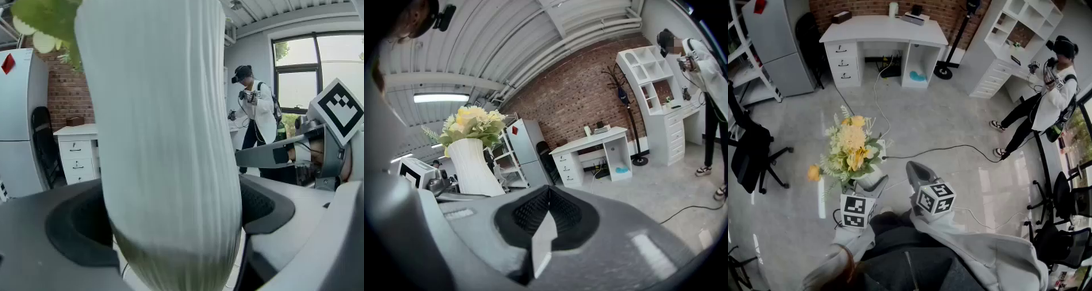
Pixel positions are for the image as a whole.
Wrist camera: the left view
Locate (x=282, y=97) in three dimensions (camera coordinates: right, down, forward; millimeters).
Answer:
(2339, -979, 2160)

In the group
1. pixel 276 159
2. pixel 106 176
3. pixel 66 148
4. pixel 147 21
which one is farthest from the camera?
pixel 66 148

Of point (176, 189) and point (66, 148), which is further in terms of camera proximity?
point (66, 148)

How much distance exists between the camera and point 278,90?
213.0 cm

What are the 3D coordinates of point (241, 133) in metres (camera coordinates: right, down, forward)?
(1.282, -0.224, 2.449)

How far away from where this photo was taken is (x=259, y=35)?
1720 mm

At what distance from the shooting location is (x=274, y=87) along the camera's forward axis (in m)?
2.030

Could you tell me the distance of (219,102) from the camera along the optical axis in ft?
0.205

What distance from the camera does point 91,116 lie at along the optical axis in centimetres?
138.0

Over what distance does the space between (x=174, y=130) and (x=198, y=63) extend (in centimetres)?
3.6

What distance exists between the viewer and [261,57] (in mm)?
1886

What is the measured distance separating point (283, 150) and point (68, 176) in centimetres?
159.5

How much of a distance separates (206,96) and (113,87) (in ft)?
0.153

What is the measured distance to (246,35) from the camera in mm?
1880

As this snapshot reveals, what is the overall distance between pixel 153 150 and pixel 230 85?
9.667 ft

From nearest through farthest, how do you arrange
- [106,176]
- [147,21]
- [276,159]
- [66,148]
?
[147,21]
[106,176]
[276,159]
[66,148]

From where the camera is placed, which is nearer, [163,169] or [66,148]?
[163,169]

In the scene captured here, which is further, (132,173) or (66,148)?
(66,148)

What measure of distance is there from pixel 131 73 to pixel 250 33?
343.6 cm

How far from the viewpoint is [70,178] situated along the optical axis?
98.9 centimetres

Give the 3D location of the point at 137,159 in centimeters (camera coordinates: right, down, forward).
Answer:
(-2.1, 0.7, 5.5)

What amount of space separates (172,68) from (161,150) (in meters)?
0.039

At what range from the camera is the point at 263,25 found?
1515mm
